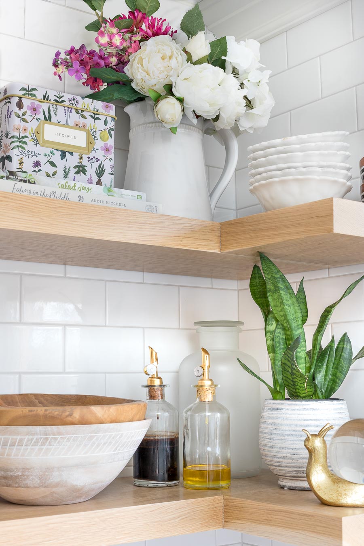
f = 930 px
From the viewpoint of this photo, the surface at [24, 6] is 164 centimetres away.
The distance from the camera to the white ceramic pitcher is 159 centimetres.
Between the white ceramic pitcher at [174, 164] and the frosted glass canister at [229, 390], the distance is 40 centimetres.
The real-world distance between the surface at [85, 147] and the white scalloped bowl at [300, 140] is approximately 34 centimetres.
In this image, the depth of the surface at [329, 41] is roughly 169 centimetres.
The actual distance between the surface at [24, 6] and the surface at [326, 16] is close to 54 centimetres.
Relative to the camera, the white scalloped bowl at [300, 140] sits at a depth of 145 centimetres.
